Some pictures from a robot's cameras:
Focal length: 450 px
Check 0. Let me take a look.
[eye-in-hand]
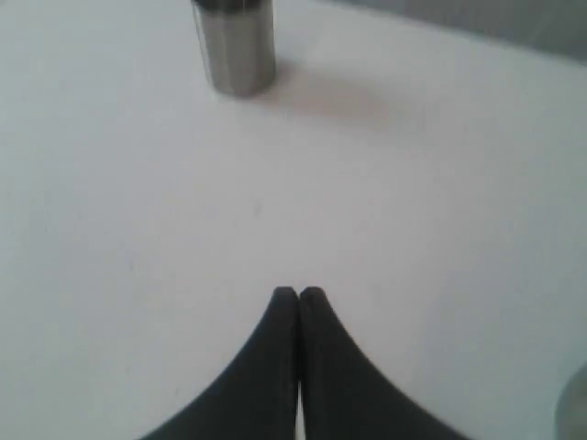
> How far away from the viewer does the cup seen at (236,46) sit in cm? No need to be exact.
about 39cm
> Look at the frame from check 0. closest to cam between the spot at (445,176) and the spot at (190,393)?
the spot at (190,393)
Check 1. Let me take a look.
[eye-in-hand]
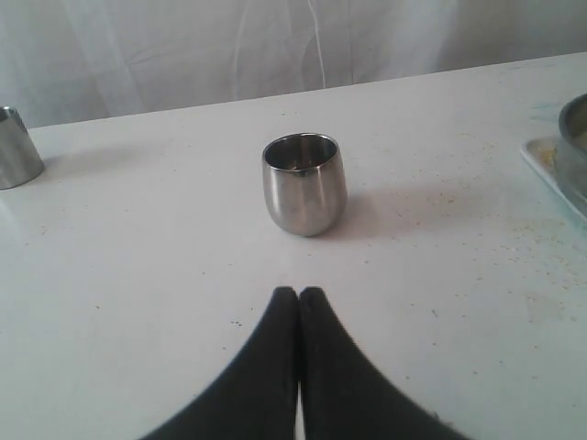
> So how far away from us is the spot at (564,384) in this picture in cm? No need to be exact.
about 26cm
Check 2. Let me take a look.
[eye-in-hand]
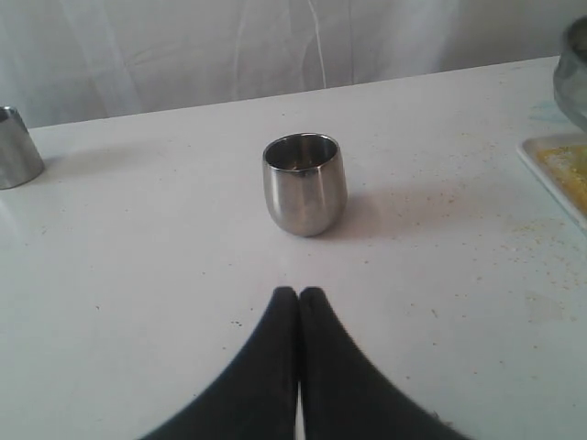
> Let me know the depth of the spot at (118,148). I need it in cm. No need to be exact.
about 62cm
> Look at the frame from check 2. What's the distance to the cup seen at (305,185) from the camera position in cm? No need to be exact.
about 36cm
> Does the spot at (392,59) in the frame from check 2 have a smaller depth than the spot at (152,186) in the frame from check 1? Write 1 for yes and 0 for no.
0
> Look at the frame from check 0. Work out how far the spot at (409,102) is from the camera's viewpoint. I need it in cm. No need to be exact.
about 45cm
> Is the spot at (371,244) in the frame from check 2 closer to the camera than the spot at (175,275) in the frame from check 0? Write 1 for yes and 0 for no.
0
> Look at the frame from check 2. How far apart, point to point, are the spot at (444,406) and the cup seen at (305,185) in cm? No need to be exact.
about 18cm
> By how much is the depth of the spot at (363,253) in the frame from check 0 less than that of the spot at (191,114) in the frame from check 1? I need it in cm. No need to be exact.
36cm
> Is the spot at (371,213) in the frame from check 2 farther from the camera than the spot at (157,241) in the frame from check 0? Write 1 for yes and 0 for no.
1
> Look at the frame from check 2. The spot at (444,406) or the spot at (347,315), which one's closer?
the spot at (444,406)
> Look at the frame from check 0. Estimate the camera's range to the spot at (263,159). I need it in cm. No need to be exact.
about 40cm
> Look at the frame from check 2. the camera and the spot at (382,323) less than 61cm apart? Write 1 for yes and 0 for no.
1
